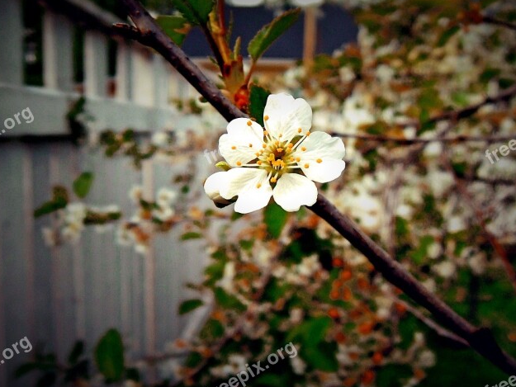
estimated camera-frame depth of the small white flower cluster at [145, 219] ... 0.431 m
